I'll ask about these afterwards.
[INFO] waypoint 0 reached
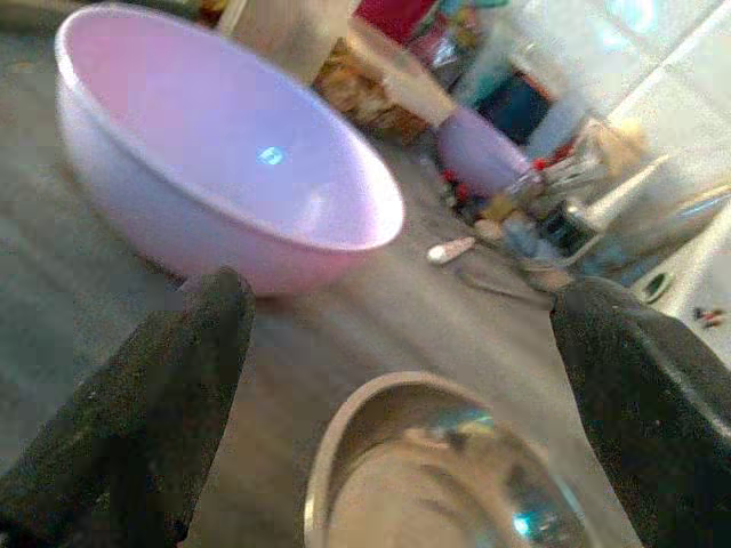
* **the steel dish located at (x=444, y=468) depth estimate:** 19.2 cm
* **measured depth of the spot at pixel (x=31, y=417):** 12.2 cm
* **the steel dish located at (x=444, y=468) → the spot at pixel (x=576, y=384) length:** 11.9 cm
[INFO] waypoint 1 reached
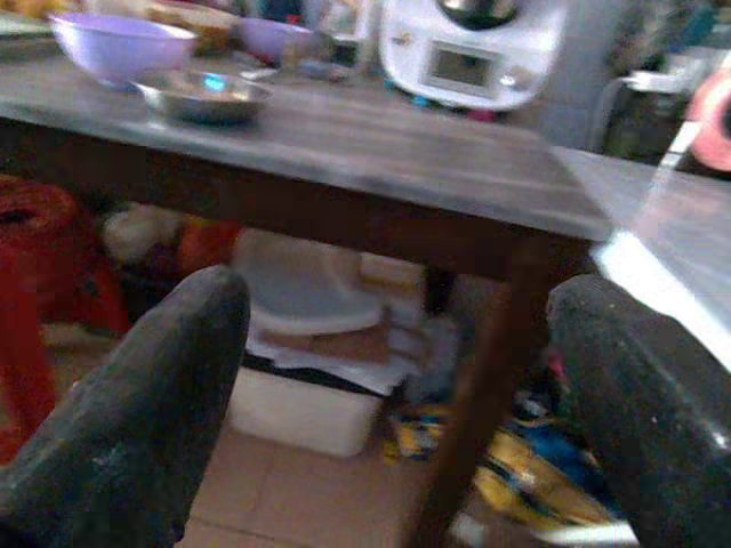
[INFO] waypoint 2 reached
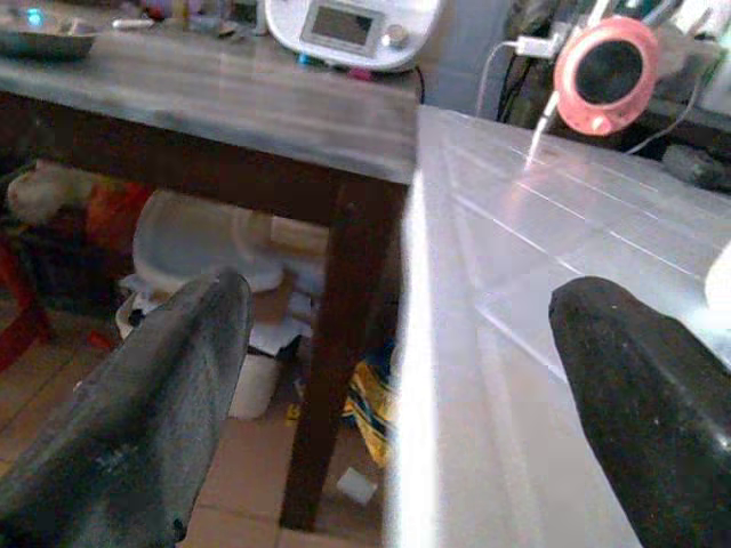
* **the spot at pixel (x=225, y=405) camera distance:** 8.8 cm
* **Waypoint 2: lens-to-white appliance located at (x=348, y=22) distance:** 73.1 cm
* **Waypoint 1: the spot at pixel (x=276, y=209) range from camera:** 46.3 cm
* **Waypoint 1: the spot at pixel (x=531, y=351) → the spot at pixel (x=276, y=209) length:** 31.3 cm
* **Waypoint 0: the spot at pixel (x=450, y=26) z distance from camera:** 58.9 cm
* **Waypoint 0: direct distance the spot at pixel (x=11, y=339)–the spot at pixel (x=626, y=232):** 66.2 cm
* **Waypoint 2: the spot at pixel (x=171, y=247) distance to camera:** 94.2 cm
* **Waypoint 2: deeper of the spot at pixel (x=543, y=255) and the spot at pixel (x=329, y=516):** The spot at pixel (x=329, y=516)
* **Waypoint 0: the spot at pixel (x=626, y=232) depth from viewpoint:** 61.3 cm
